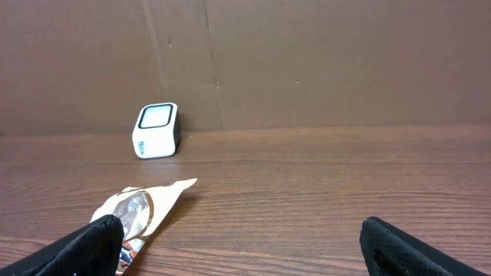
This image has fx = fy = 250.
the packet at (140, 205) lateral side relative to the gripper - Left
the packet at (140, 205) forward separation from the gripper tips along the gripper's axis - 195 millimetres
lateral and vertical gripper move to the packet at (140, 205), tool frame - 141 millimetres to the left and 154 millimetres down
